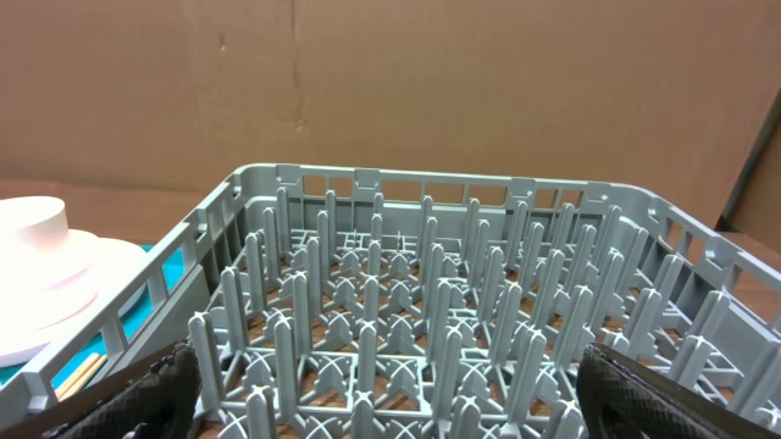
Approach-axis distance from fingertips to the grey rack at pixel (464, 304), please. Measure in cm. Just the number.
25.3

Is the grey rack at pixel (464, 304) to the gripper's left or to its right?
right

